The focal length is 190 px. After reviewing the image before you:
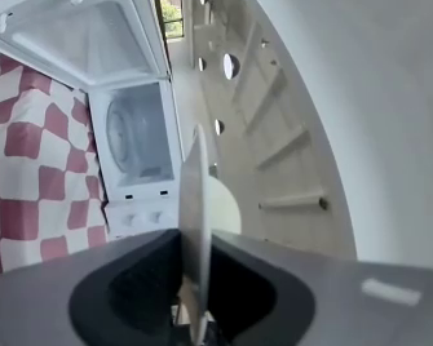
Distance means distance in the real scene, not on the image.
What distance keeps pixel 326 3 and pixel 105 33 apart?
318.7cm

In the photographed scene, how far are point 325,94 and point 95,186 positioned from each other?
6.334 ft

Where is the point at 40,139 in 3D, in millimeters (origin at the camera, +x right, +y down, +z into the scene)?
(-326, -51, 271)

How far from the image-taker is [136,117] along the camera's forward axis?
0.715 metres

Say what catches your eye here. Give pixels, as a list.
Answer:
- dish [196,191]

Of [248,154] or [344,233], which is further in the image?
[248,154]

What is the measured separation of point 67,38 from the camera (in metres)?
0.198

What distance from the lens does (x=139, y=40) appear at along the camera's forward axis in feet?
0.870

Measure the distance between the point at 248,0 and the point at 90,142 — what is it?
108.28 inches

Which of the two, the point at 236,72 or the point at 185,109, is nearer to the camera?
the point at 236,72

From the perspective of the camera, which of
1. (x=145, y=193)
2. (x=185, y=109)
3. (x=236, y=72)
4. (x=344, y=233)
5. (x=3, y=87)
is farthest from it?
(x=185, y=109)

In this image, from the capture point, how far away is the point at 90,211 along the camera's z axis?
438 millimetres

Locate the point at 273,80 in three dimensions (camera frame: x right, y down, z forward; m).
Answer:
(1.340, -2.013, 4.061)

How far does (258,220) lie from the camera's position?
19.082 feet

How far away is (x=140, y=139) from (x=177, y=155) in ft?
0.948

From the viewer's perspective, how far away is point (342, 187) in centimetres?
153.3

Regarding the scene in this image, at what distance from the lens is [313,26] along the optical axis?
1.816 metres

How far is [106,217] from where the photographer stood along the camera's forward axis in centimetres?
51.4
